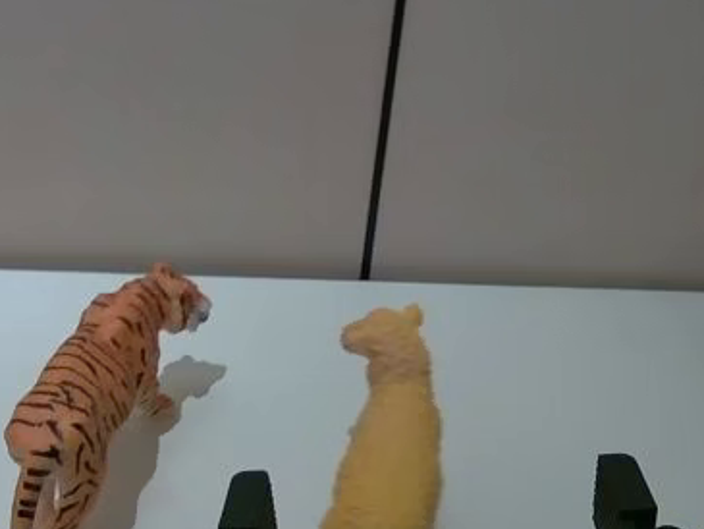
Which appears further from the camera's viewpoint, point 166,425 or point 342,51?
point 342,51

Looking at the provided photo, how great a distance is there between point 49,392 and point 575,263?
0.26 meters

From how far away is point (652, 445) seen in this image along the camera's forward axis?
293mm

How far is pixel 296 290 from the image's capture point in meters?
0.35

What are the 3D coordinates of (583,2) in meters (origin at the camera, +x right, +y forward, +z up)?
(0.093, 0.305, 0.105)

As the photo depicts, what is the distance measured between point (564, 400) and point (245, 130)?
0.17 m

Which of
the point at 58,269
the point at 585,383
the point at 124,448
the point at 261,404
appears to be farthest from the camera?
the point at 58,269

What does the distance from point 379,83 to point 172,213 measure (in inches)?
4.20

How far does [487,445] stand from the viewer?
28.4cm

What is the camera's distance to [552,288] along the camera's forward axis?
367mm

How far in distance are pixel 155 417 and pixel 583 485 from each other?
0.521 ft

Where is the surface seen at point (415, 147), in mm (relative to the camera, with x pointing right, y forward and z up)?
(28, 336, 51)

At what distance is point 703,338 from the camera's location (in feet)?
1.15

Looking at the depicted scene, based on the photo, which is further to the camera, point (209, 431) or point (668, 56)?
point (668, 56)

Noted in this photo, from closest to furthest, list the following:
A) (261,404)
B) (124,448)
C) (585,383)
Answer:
(124,448) < (261,404) < (585,383)

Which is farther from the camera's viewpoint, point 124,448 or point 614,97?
point 614,97

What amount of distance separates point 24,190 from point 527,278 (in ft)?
0.77

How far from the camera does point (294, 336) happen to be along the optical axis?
12.58 inches

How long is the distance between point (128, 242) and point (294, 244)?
2.88 inches

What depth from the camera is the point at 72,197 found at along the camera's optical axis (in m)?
0.34

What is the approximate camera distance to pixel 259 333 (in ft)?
1.05

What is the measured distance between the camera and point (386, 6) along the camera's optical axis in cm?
30.2

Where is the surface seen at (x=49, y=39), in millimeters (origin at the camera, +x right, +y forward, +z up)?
(-112, 299, 83)
